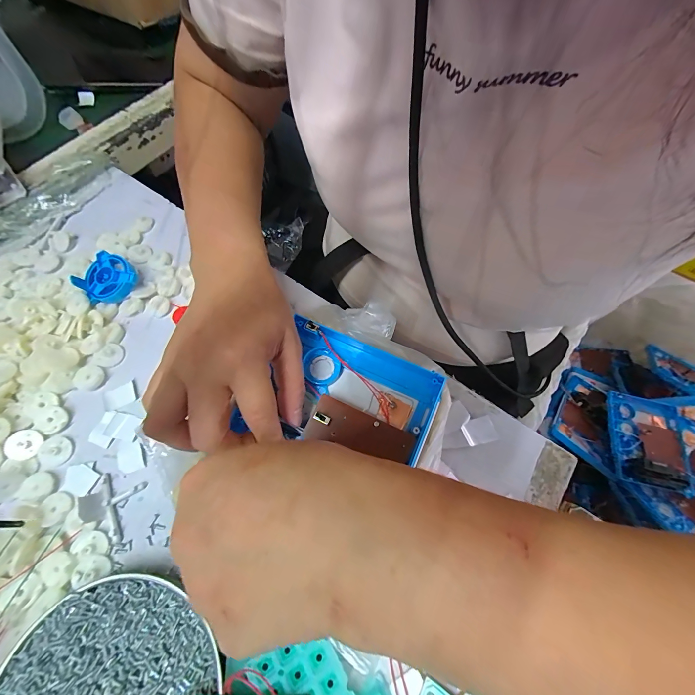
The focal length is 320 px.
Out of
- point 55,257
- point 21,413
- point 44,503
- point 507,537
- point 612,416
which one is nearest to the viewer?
point 507,537

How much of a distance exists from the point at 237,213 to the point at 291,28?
11.9 centimetres

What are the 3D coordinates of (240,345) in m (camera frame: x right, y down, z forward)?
(-0.061, -0.001, 0.181)

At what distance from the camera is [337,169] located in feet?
0.73

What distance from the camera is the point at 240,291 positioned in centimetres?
20.1

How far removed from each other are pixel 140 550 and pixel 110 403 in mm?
124

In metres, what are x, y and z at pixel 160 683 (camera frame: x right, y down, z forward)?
(-0.112, 0.201, 0.189)

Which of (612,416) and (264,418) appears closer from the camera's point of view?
(264,418)

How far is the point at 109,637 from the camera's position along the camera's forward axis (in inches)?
7.80

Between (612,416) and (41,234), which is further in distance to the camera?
(612,416)

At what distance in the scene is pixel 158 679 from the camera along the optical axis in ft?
0.62

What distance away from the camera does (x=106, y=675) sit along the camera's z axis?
190 mm

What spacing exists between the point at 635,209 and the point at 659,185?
11 mm

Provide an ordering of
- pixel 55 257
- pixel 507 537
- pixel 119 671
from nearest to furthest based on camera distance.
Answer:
pixel 507 537 → pixel 119 671 → pixel 55 257

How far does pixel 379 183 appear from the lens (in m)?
0.21

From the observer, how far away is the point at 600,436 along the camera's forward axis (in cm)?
63.2

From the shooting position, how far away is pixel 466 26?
0.483ft

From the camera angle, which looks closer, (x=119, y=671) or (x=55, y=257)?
(x=119, y=671)

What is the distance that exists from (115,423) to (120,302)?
0.408ft

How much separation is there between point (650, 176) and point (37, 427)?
42.8 centimetres

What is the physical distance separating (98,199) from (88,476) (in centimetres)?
32.2

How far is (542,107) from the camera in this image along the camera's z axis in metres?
0.15

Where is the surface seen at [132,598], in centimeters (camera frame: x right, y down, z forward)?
(-14.1, 16.5, 20.7)
